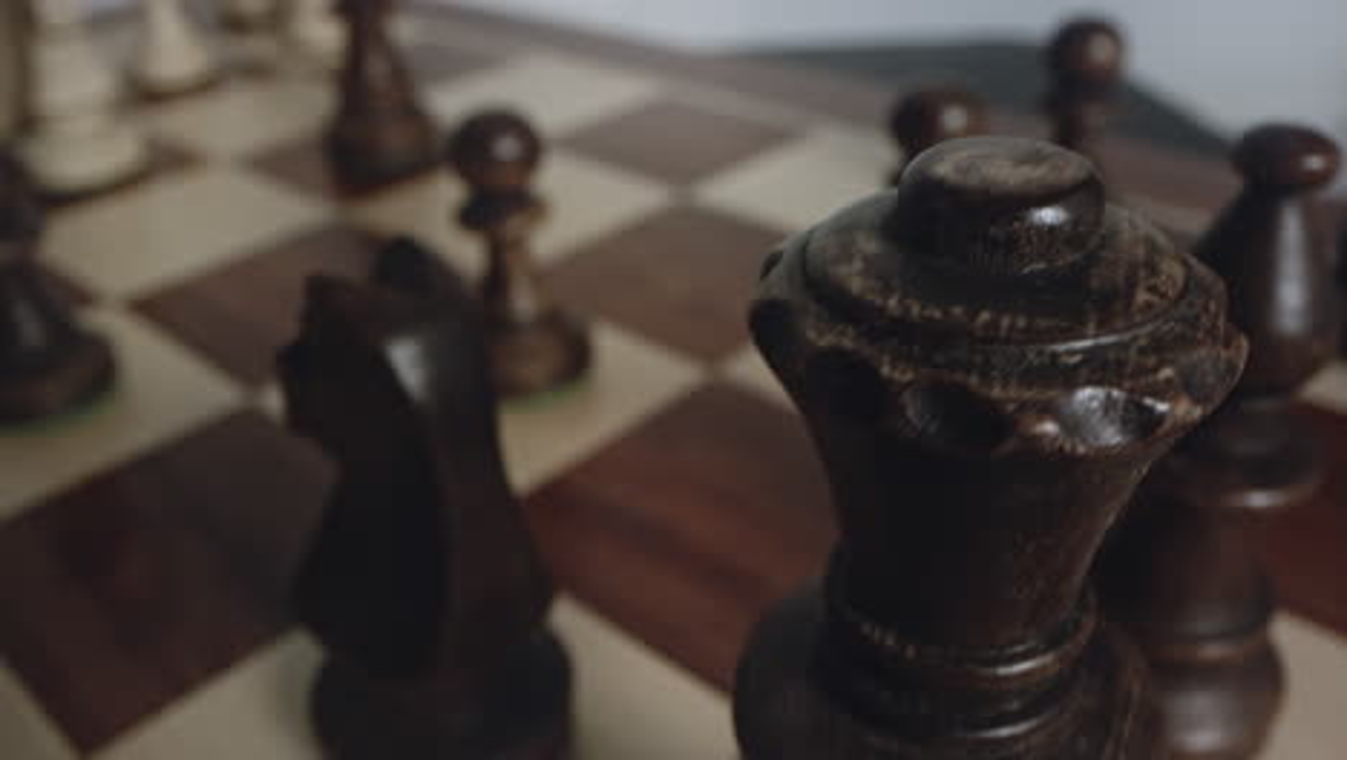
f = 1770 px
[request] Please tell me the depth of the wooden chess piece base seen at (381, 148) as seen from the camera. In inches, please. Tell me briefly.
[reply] The depth is 15.0 inches.
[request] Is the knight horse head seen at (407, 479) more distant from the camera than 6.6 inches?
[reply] Yes.
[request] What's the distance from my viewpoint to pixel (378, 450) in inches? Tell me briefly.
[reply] Estimated at 8.8 inches.
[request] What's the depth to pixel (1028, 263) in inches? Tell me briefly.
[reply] Around 6.8 inches.
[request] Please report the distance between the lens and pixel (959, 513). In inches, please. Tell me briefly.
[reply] The depth is 6.9 inches.
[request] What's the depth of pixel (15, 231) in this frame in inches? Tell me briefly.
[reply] 11.5 inches from the camera.
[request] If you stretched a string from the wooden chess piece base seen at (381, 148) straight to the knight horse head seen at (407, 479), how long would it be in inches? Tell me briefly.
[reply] About 6.8 inches.
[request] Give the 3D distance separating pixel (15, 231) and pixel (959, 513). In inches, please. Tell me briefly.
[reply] Around 7.3 inches.
